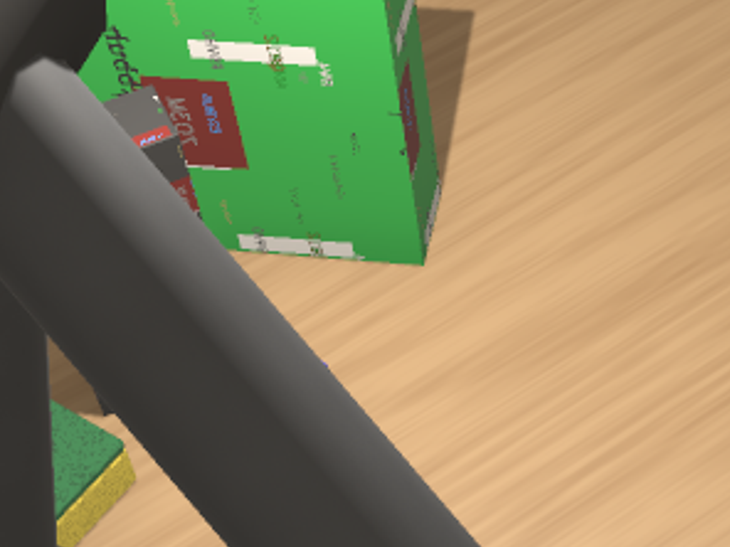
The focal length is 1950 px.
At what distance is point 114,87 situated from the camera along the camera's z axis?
1046 mm

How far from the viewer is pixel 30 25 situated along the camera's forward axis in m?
0.515

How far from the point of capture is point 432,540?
0.496 metres

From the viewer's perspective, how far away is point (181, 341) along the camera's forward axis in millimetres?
497

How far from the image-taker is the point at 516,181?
3.748 feet

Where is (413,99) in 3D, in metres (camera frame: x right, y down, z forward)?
(0.026, -0.092, 1.043)

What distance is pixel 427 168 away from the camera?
43.18 inches

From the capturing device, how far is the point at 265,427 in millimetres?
494

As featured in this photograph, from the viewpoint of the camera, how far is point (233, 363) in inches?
19.59

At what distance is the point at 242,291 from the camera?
510 mm
